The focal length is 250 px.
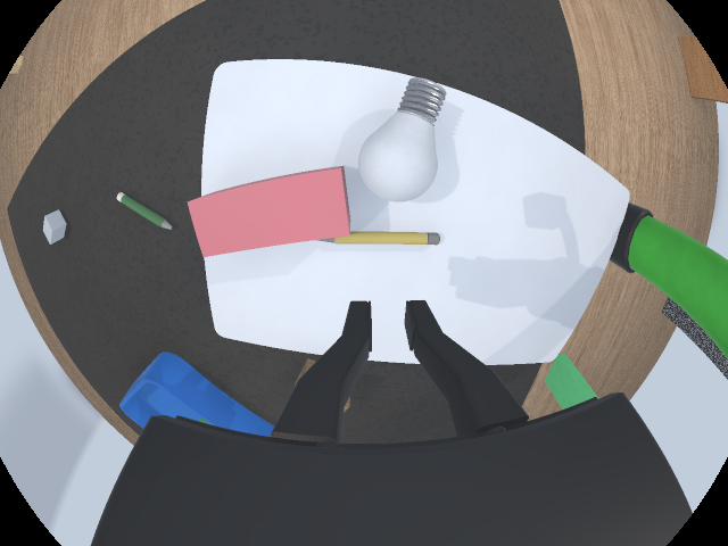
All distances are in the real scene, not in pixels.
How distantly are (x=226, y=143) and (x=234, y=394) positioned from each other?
11.98 inches

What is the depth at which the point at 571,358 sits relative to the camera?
138.5 centimetres

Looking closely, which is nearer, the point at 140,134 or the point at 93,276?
the point at 140,134

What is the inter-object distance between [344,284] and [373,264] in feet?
0.10

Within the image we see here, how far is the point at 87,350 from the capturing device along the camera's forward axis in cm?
26.9

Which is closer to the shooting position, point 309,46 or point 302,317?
point 309,46

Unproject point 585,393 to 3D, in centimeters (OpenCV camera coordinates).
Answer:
(135.2, 73.3, 100.5)

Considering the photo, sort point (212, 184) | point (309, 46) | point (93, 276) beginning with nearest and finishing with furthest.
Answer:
point (309, 46), point (212, 184), point (93, 276)

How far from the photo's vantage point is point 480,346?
10.13 inches

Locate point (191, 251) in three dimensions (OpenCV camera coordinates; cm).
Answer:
(-16.0, -1.9, 19.7)

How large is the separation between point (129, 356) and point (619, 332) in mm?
2813

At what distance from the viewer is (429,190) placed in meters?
0.18

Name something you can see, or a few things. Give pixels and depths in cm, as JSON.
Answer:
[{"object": "pen", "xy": [386, 238], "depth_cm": 18.8}, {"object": "bin", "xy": [188, 394], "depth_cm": 23.7}, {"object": "block", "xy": [273, 212], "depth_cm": 14.7}, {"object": "bulb", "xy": [404, 146], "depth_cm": 12.4}]

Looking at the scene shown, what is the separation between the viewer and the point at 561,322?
253 millimetres

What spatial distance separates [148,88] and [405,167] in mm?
241

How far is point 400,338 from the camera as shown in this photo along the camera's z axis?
245 millimetres

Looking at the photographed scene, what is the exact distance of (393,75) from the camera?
0.14m

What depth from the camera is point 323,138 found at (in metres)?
0.16
